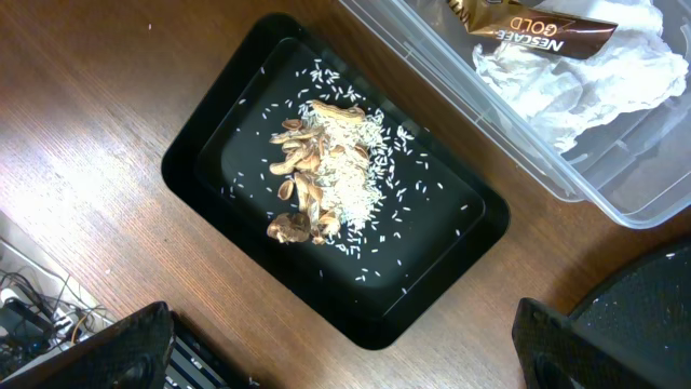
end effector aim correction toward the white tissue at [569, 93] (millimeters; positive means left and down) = [-184, -22]
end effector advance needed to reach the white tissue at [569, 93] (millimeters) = 225
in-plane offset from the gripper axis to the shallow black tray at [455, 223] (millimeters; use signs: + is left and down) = [-104, 99]
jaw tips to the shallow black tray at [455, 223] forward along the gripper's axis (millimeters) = 218
